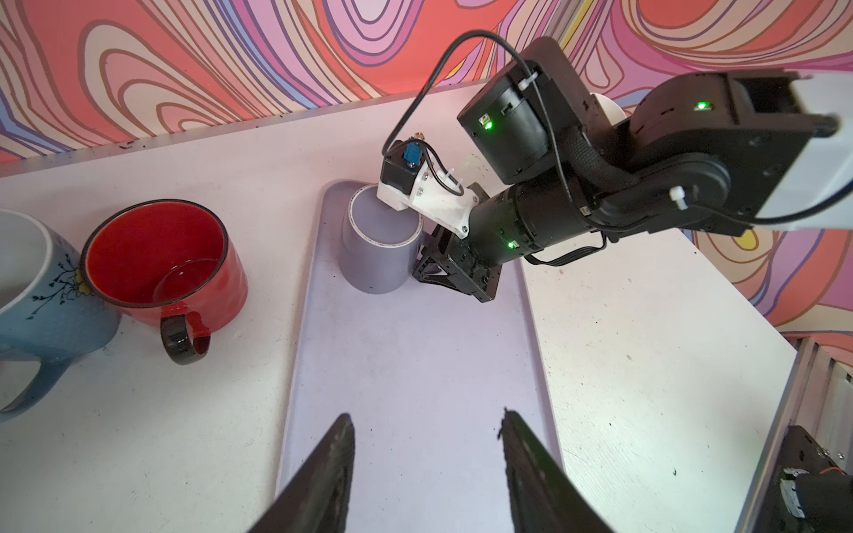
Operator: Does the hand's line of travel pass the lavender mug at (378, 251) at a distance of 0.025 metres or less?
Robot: no
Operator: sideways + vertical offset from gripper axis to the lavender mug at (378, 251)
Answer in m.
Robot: Aligning the claw with the lavender mug at (378, 251) in the gripper's frame takes 0.045 metres to the left and 0.032 metres down.
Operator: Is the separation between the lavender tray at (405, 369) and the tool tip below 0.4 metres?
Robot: yes
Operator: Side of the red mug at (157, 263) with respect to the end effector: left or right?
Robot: left
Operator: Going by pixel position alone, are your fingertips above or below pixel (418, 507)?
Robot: The fingertips appear above pixel (418, 507) in the picture.
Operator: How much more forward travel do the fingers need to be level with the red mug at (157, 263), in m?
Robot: 0.183 metres more.
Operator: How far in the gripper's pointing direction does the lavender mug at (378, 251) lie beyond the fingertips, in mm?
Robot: 200 millimetres more.
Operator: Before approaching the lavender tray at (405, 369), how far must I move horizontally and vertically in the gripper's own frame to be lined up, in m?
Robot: Go 0.022 metres to the left and 0.148 metres down.
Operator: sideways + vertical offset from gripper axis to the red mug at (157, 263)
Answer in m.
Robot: The alignment correction needed for the red mug at (157, 263) in the gripper frame is 0.245 metres to the left and 0.035 metres down.
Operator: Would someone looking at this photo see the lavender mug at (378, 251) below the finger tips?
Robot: No.
